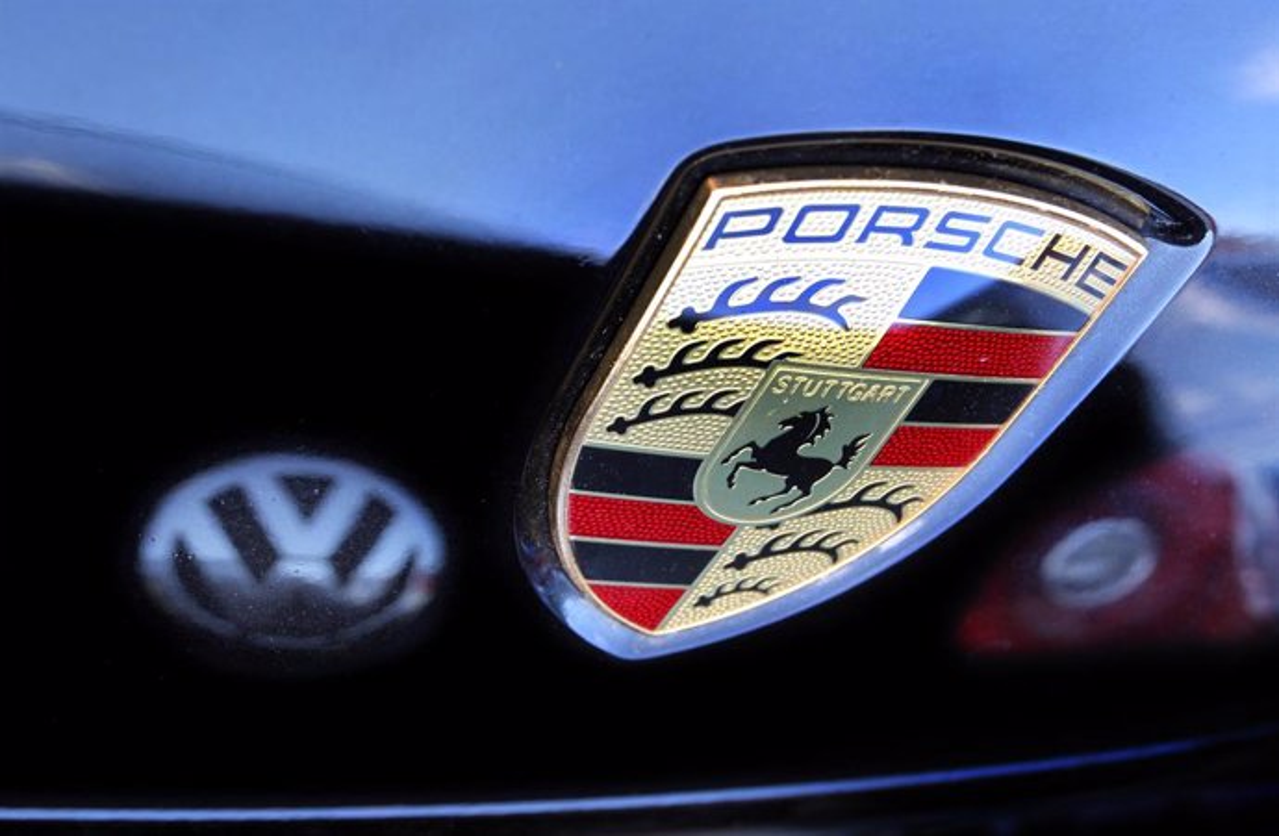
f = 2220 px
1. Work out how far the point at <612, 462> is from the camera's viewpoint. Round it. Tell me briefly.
I'd say 19 cm.
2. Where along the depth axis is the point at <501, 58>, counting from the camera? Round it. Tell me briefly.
Its depth is about 17 cm.
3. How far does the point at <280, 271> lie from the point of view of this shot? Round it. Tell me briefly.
I'd estimate 17 cm.
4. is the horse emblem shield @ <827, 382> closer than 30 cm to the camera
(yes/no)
Yes.
